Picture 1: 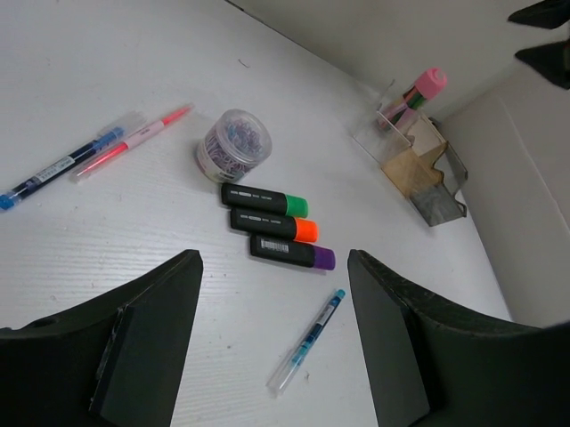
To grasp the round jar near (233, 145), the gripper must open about 5.4cm.
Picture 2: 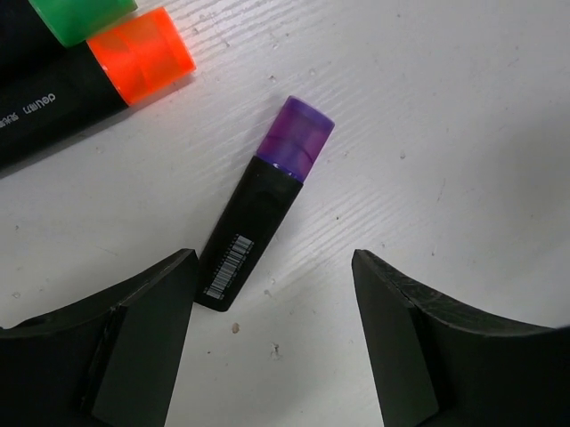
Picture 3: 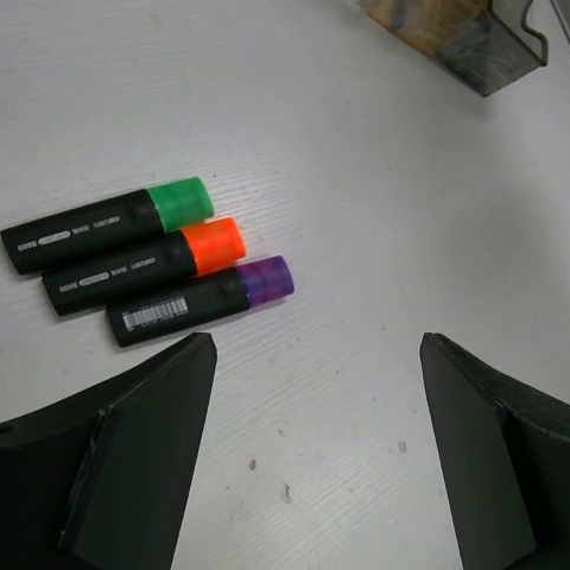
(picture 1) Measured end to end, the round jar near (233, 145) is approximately 7.8cm.
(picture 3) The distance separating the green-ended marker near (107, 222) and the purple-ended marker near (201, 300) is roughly 6.3cm.
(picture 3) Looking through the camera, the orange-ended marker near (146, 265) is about 24.6cm away.
